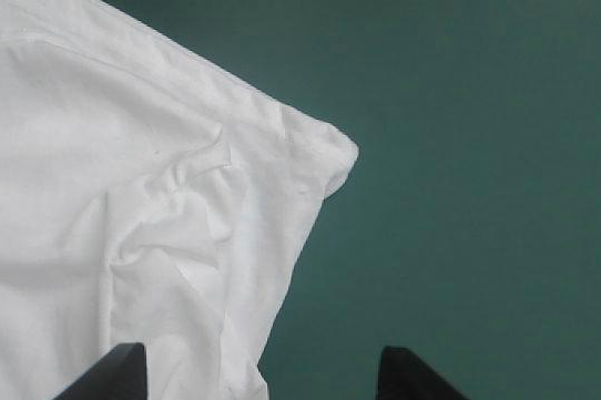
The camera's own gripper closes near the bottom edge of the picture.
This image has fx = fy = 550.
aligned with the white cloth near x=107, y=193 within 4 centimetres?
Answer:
No
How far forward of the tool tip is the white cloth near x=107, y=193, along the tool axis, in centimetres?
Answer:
Depth-wise, along the approach, the white cloth near x=107, y=193 lies in front of the fingers by 16.9 centimetres.
